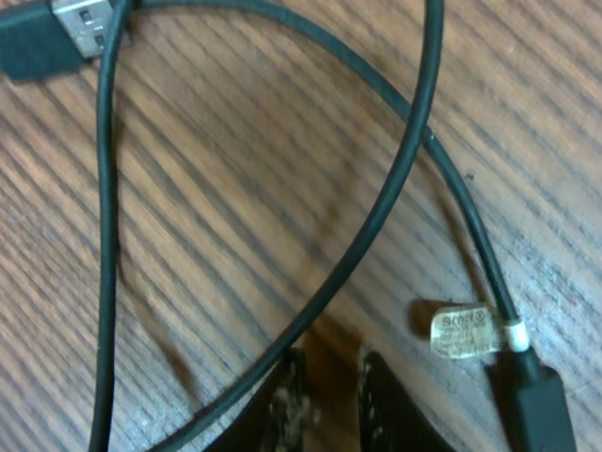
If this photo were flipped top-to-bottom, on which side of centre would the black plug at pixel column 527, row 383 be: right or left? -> right
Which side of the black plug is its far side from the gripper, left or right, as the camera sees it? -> right
